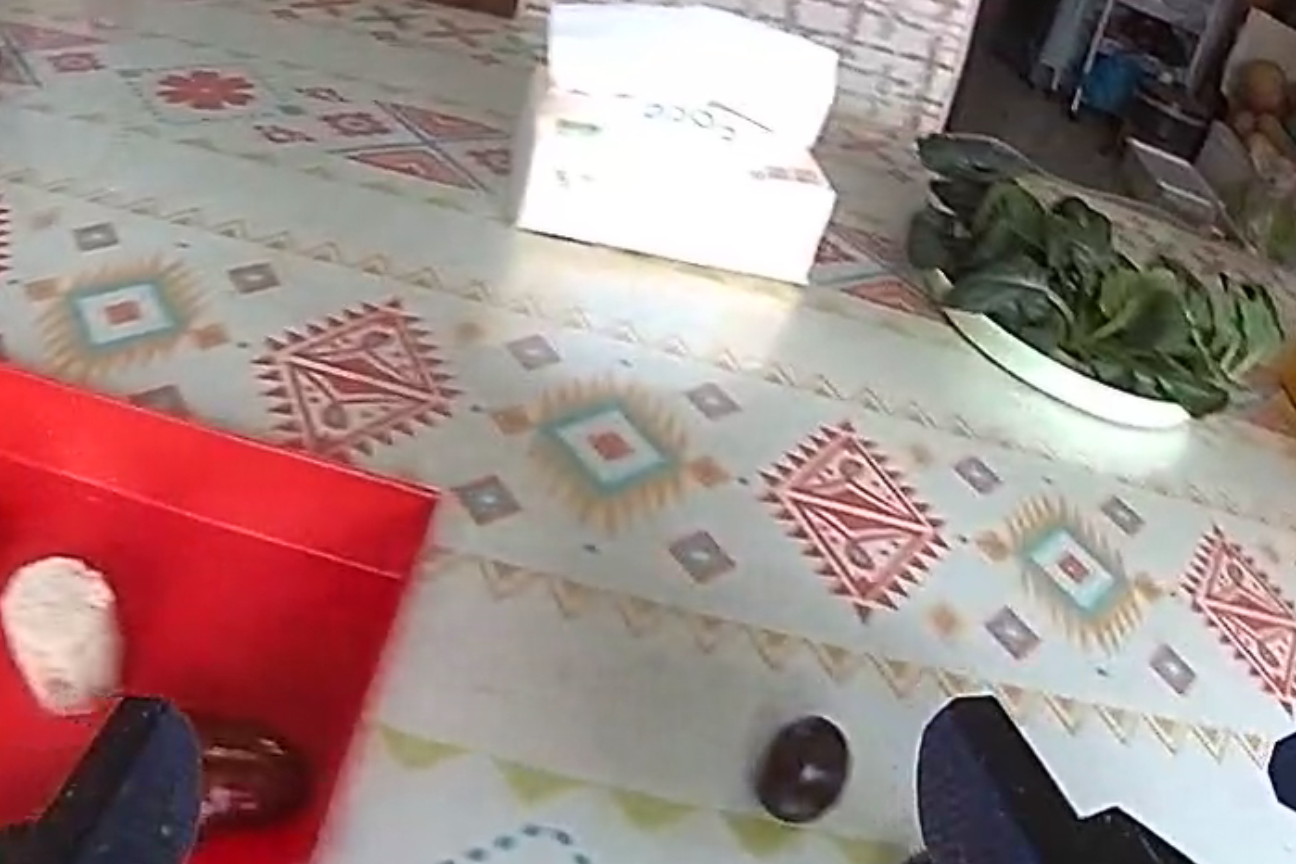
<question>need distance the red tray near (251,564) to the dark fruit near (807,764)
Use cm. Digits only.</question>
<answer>16</answer>
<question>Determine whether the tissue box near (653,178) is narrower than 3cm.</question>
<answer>No</answer>
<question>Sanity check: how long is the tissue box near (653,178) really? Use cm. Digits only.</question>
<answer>15</answer>
